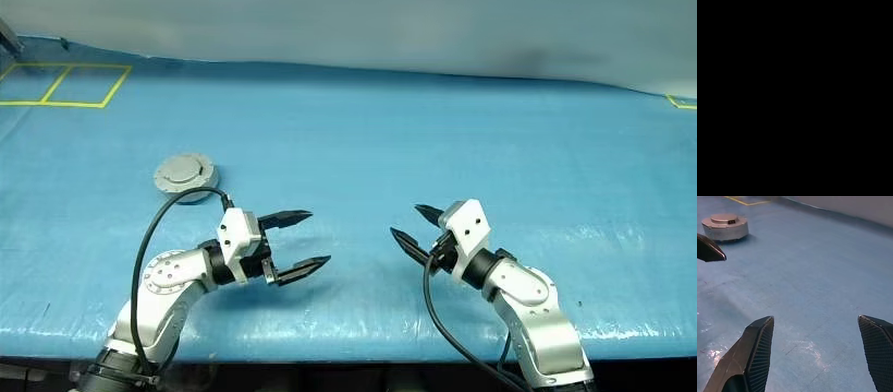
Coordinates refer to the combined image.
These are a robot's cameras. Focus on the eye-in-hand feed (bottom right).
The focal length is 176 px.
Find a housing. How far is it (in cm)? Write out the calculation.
Pixel: (726, 234)
Endpoints: (704, 229), (747, 224)
Span in pixels = sqrt((747 - 704)^2 + (229 - 224)^2) = 43 px
Actual span ≈ 10.3 cm
Distance from the camera = focal length * actual span / span in pixels = 176 * 10.3 / 43 = 42.2 cm
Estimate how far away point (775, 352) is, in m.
0.208
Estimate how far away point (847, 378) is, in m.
0.183
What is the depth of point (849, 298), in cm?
29.1
